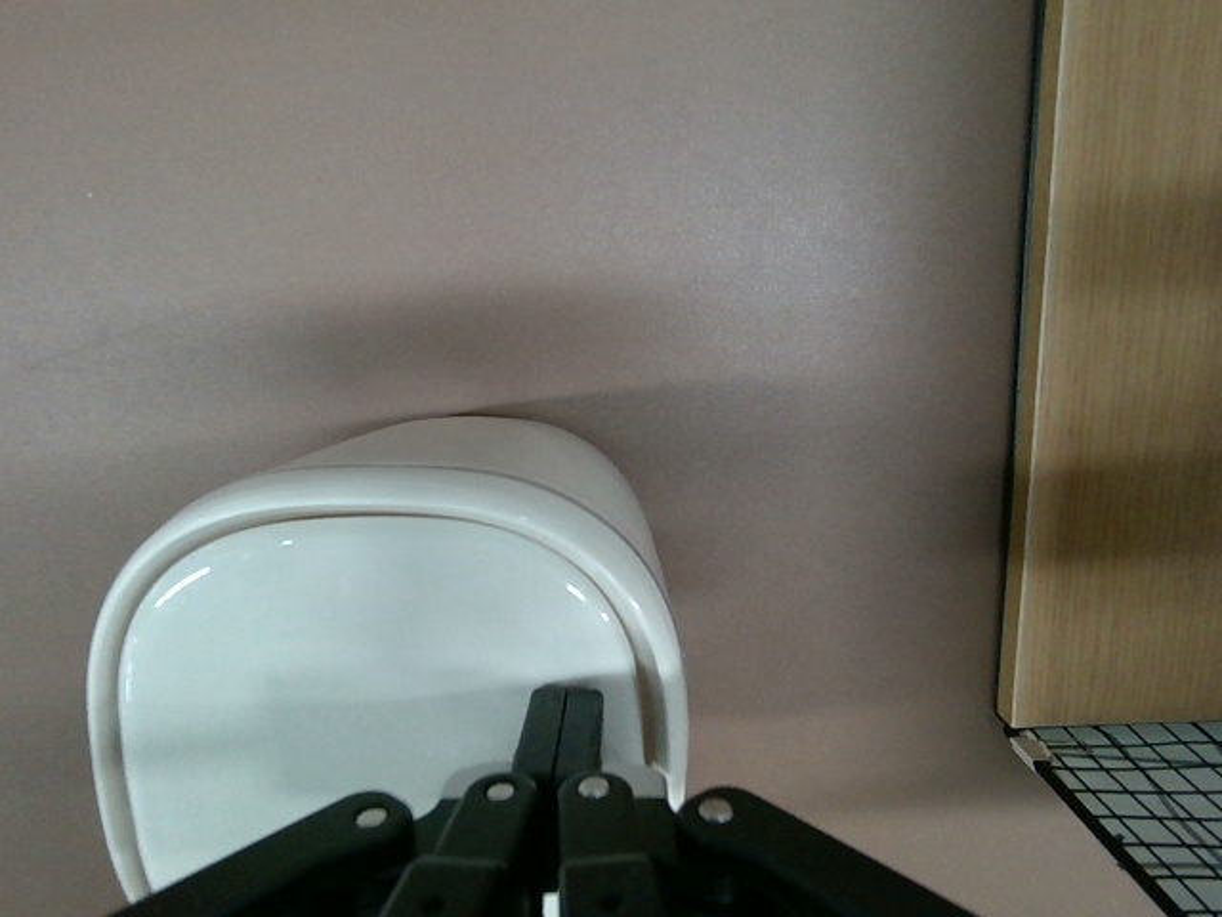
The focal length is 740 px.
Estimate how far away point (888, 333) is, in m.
0.274
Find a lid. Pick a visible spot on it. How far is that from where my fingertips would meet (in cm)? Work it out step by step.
Where the fingertips would meet: pixel (573, 712), depth ≈ 15.5 cm
Lid: pixel (298, 660), depth ≈ 15.4 cm
Ahead = object depth − fingertip depth = 15.4 − 15.5 = -0.1 cm
Right of the fingertips ≈ -5.8 cm
Down from the fingertips ≈ -1.1 cm
Distance = √(ahead² + right² + down²) = √((-0.1)² + (-5.8)² + (-1.1)²) = 5.9 cm
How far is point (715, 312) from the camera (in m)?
0.273
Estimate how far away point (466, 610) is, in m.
0.152
